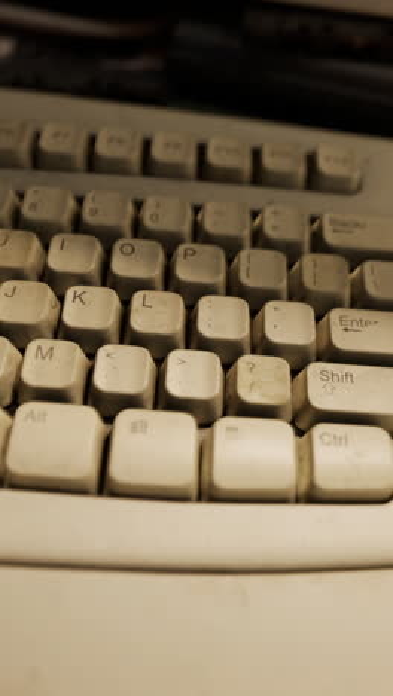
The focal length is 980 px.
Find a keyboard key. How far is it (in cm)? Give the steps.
Position in the image: (55, 448)
Endpoints: (8, 448), (101, 446)
Span in pixels = √((101 - 8)² + (448 - 446)²) = 93 px
Actual span ≈ 2.2 cm
Distance from the camera = focal length × actual span / span in pixels = 980 × 2.2 / 93 = 23.2 cm
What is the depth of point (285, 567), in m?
0.229
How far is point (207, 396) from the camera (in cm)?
24.2
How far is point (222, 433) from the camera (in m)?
0.233
